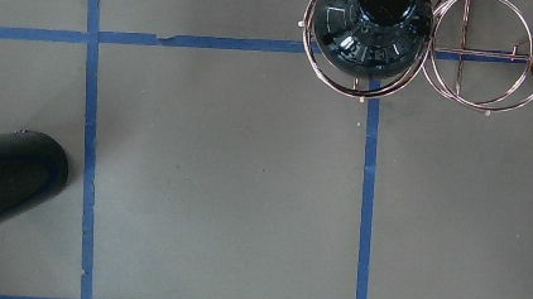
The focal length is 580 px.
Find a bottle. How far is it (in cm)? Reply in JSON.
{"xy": [373, 15], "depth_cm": 24.9}
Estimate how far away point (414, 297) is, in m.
0.522
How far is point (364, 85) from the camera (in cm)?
50.4
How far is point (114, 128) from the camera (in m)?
0.509
